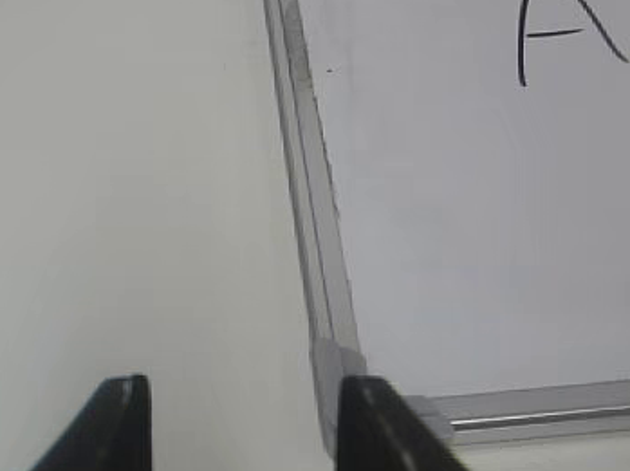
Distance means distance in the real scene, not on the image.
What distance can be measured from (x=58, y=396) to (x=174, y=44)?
0.22 meters

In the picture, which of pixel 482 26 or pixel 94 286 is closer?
pixel 94 286

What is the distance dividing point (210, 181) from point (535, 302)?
16.3 cm

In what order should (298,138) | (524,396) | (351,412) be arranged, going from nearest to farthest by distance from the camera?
(351,412) < (524,396) < (298,138)

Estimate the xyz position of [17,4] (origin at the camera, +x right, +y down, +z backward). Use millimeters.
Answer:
(-183, -142, -527)

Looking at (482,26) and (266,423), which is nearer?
(266,423)

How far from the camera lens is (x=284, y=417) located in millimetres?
368

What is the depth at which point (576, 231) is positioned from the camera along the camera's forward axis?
16.27 inches

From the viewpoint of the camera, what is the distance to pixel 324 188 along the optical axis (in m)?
0.43

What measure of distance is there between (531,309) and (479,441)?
63mm

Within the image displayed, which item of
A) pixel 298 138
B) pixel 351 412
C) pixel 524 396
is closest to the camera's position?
pixel 351 412

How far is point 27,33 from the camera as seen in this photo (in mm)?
511

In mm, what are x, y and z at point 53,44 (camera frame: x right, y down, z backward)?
(-153, -112, -504)

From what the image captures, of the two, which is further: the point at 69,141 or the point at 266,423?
the point at 69,141

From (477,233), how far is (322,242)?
7.0 cm

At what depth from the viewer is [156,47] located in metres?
0.50

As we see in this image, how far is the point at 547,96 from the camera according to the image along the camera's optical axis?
46.2 cm

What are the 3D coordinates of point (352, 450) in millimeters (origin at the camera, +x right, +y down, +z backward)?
(4, 25, -105)

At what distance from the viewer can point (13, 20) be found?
0.52m

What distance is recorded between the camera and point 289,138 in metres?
0.45

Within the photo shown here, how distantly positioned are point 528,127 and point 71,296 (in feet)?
0.77

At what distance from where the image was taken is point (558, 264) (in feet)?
1.32

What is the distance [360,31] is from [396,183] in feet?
0.36
